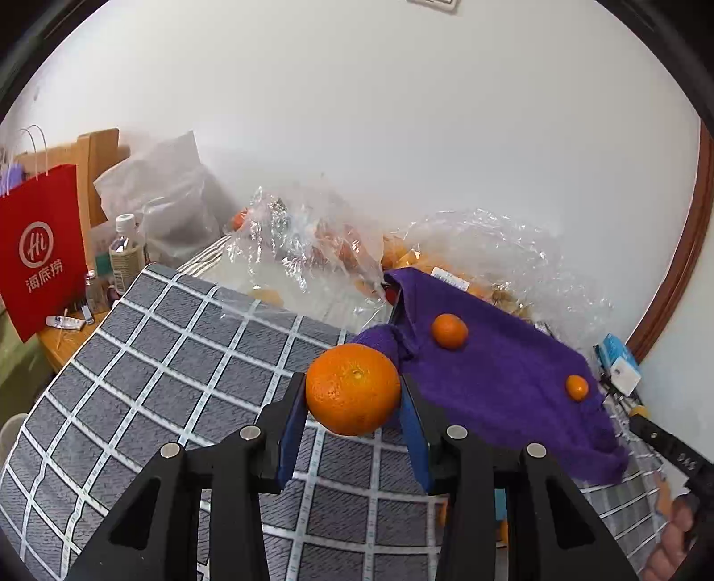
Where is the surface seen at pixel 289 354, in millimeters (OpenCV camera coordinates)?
(-52, 36, 220)

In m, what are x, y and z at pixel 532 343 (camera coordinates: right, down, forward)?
(0.259, 0.048, 0.333)

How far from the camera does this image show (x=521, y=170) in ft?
1.178

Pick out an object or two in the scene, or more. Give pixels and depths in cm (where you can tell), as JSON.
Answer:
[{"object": "red paper bag", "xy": [40, 250]}, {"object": "purple towel", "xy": [504, 384], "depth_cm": 26.4}]

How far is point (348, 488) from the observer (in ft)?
0.481

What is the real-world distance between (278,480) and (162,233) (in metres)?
0.443

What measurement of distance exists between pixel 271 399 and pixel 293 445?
11.2 centimetres

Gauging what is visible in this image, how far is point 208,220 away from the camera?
0.425 metres

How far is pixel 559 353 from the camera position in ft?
1.065

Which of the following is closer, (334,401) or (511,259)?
(334,401)

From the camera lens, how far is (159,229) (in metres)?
0.346

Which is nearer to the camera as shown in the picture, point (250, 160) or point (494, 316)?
point (494, 316)

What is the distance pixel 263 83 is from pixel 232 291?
1.324 feet

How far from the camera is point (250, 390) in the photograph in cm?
18.4

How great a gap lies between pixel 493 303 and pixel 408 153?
0.276 m

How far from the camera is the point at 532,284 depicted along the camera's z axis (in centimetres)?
39.5

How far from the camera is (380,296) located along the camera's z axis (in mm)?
266

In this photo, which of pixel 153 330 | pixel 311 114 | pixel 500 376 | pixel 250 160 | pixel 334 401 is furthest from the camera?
pixel 250 160
